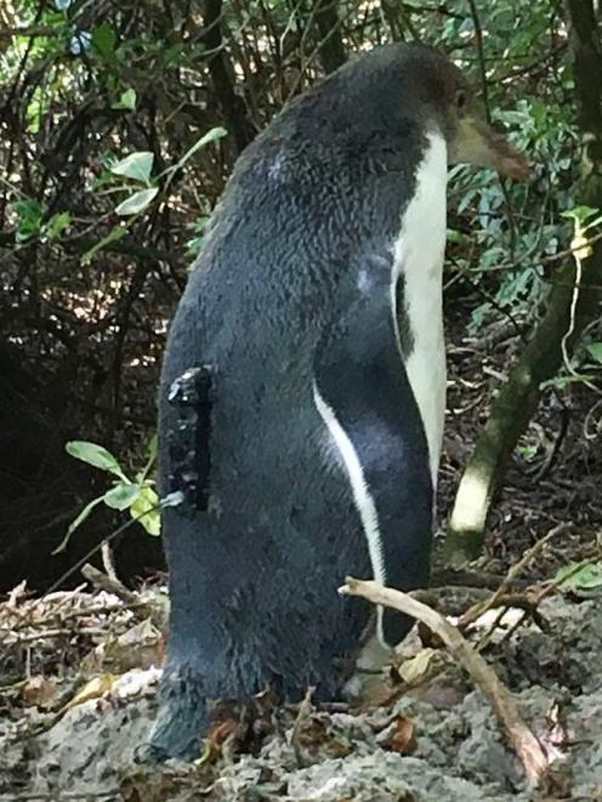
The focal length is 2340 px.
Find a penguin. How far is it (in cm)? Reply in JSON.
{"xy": [312, 388], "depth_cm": 188.3}
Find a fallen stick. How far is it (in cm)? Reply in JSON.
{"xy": [470, 664], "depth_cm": 167.1}
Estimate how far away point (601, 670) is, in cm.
191.7
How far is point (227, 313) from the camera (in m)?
1.905
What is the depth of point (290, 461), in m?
1.880
